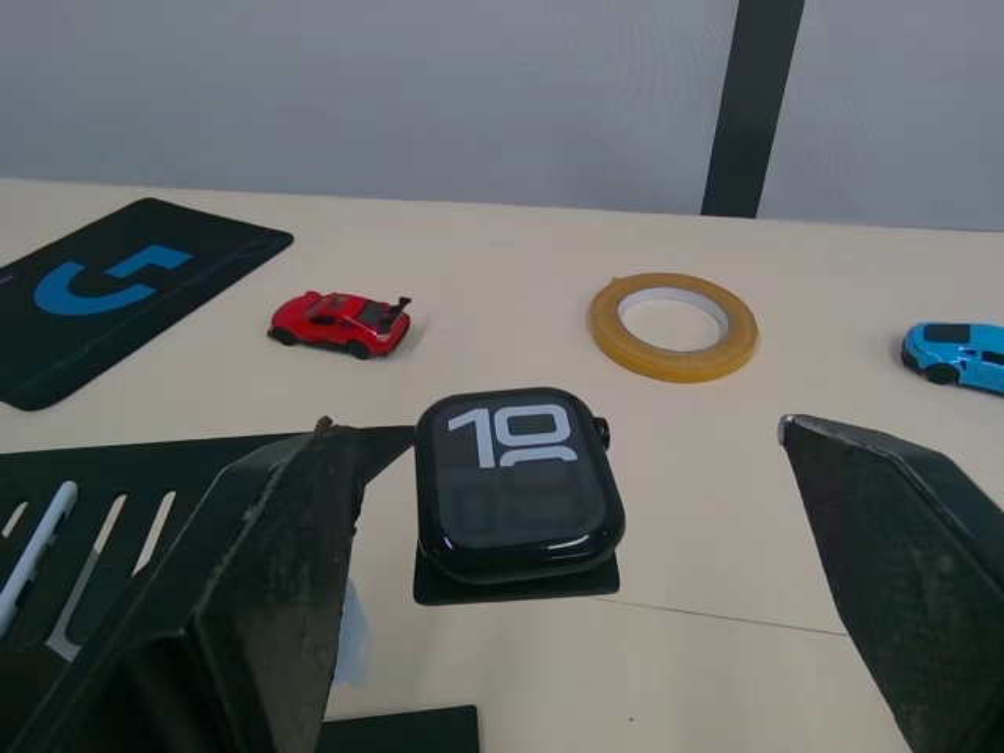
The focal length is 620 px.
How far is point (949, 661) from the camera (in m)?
0.06
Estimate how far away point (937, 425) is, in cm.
36.0
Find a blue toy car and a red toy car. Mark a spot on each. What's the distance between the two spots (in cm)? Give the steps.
Blue toy car: at (957, 355), depth ≈ 37.7 cm
Red toy car: at (339, 323), depth ≈ 42.7 cm
Offset across the image ≈ 39.5 cm
Depth offset = 42.7 − 37.7 = 5.0 cm
Straight-line distance = √(offset across the image² + depth offset²) = √(39.5² + 5.0²) = 39.8 cm
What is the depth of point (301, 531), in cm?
7.5
